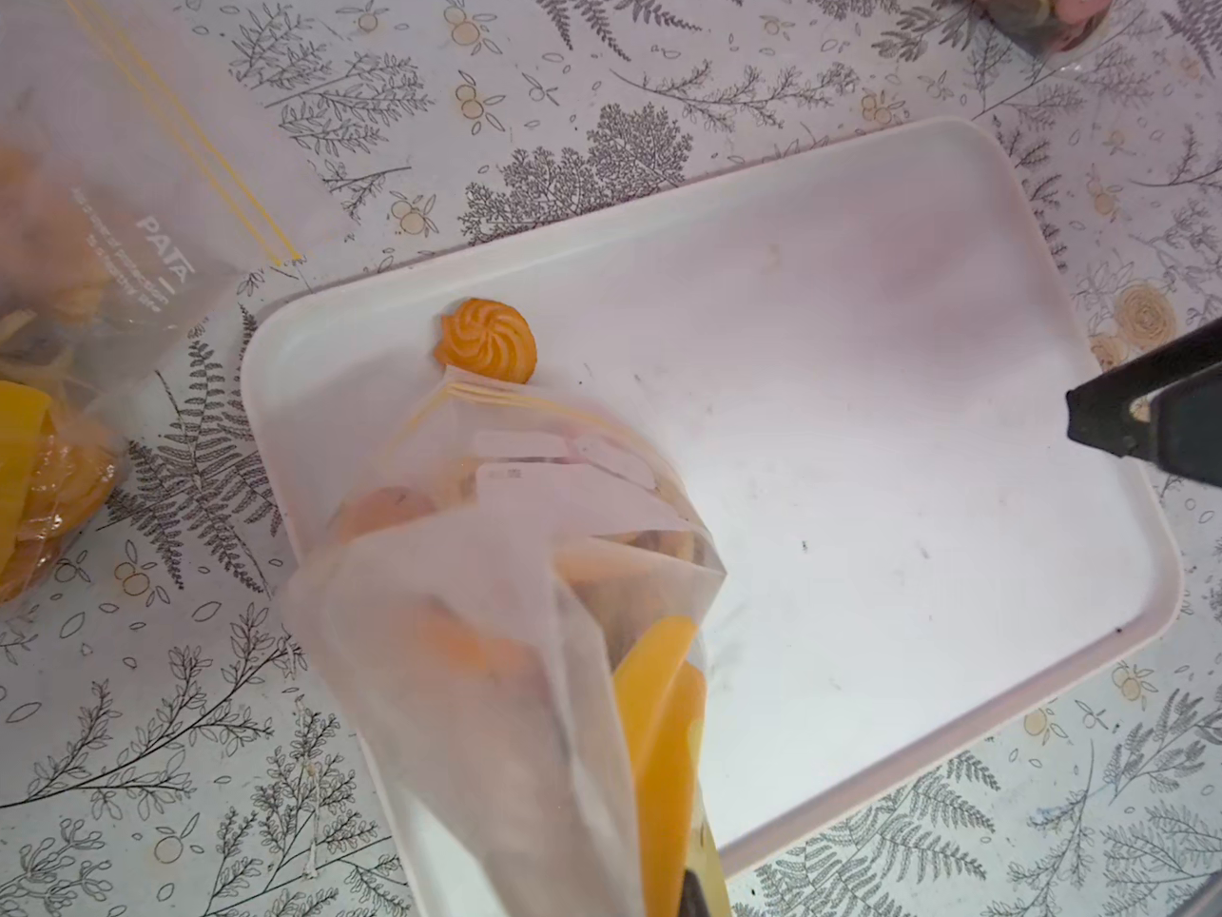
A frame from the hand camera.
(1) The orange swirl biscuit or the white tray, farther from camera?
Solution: The white tray
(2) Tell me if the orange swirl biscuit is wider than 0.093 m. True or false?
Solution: False
